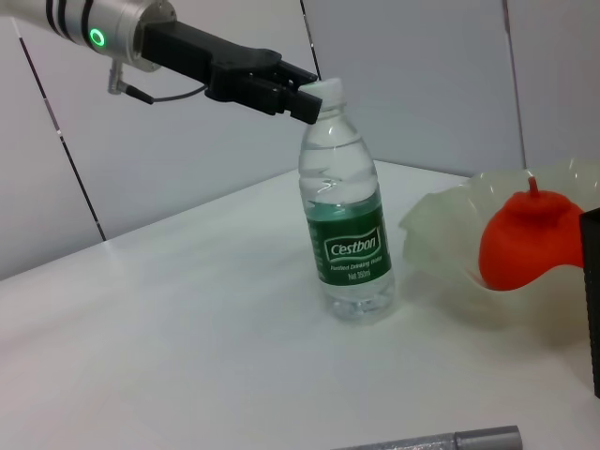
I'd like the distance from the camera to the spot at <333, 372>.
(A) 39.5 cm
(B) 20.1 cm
A

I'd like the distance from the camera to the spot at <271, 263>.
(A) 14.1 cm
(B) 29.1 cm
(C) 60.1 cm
C

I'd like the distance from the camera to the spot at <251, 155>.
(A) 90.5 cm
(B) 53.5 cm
A

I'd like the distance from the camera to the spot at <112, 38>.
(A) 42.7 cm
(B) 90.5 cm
A

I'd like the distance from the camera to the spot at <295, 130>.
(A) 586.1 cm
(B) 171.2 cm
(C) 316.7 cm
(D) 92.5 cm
D

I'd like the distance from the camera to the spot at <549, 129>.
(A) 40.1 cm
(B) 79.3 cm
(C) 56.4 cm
C

